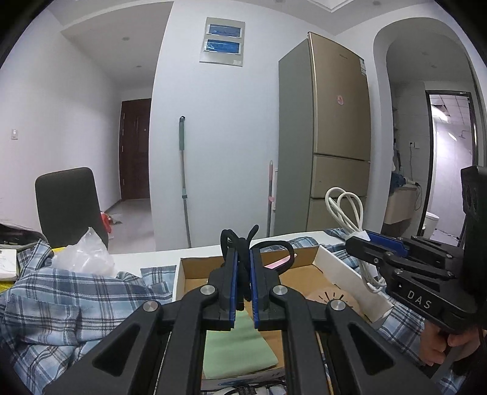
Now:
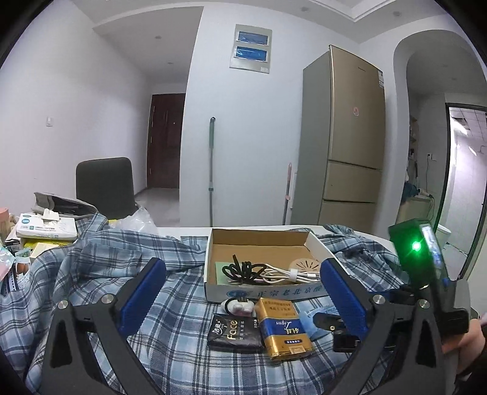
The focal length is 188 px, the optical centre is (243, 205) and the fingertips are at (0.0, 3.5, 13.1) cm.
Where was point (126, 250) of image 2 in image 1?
[59, 305]
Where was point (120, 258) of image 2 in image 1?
[55, 316]
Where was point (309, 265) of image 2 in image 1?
[330, 297]
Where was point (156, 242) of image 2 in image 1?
[100, 287]
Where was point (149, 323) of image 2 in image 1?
out of view
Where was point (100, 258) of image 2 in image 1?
[30, 317]
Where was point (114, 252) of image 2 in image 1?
[45, 308]
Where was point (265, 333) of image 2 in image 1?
out of view
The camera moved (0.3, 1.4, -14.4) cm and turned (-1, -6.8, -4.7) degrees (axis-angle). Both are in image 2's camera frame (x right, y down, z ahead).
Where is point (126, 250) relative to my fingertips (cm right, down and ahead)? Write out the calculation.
Same point in image 1: (59, 305)
Lens distortion: too large to triangulate
Depth ≈ 27.7 cm
Right of the camera ≈ -20.5 cm
Down from the camera ≈ 8.0 cm
From the fingertips = (right, down, depth) - fingertips = (-20.5, 8.0, 27.7) - (0.0, 3.5, 13.1) = (-20.5, 4.5, 14.6) cm
Between the fingers? no
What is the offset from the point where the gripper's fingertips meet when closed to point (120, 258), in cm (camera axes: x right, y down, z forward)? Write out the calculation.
Same point in image 1: (55, 316)
Lens distortion: too large to triangulate
Depth ≈ 26.7 cm
Right of the camera ≈ -21.5 cm
Down from the camera ≈ 9.4 cm
From the fingertips = (right, down, depth) - fingertips = (-21.5, 9.4, 26.7) - (0.0, 3.5, 13.1) = (-21.5, 5.9, 13.6) cm
Between the fingers? no
